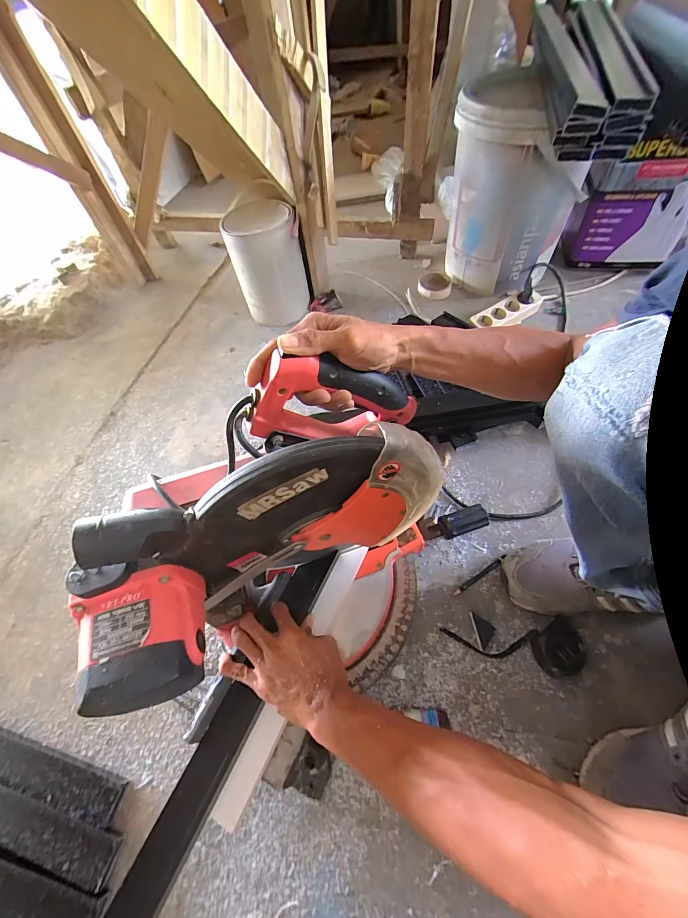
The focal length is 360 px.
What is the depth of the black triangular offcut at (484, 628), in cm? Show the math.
Edge pixels: (472, 611), (485, 651)
True size parallel to the image plane ≈ 6.3 cm
Size in the image = √((485 - 472)² + (651 - 611)²) = 42 px
Distance = focal length · true size / size in the image = 360 · 6.3 / 42 = 54.0 cm
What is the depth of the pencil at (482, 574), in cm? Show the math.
Edge pixels: (455, 594), (505, 557)
True size parallel to the image plane ≈ 10.2 cm
Size in the image = √((505 - 455)² + (594 - 557)²) = 62 px
Distance = focal length · true size / size in the image = 360 · 10.2 / 62 = 59.2 cm
